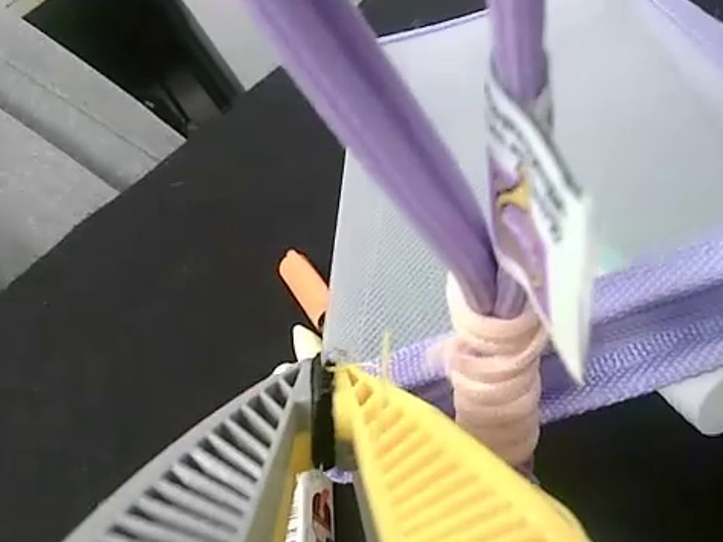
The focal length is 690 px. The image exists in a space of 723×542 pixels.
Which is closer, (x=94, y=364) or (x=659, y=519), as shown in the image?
(x=659, y=519)

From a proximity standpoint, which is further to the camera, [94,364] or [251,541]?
[94,364]

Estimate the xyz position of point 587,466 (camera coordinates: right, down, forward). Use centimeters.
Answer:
(5.5, 4.8, 16.9)

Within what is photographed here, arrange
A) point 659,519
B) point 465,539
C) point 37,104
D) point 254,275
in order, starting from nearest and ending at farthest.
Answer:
point 465,539
point 659,519
point 254,275
point 37,104

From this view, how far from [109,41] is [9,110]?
764 mm

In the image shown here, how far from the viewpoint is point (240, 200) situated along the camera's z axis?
33.9cm

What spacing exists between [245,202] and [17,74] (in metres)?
0.28

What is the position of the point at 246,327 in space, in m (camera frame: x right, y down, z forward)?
(-0.045, 0.022, 0.273)

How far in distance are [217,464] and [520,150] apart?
0.06 metres

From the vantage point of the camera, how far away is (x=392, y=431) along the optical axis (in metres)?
0.11

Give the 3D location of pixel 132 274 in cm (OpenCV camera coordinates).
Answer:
(-11.1, 0.1, 34.1)

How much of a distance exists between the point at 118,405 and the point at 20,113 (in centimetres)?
32.4

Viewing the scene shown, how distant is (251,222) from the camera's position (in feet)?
1.06

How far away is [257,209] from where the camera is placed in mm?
327

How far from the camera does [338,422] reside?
12.2cm

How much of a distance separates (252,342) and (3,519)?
11.4cm

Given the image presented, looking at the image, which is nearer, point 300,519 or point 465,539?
point 465,539

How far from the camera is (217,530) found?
0.09m

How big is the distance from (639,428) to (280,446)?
0.331 feet

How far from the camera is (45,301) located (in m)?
0.36

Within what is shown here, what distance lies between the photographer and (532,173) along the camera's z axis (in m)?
0.08

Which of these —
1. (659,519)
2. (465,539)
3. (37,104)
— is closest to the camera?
(465,539)

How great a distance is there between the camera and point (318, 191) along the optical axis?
31.2 centimetres
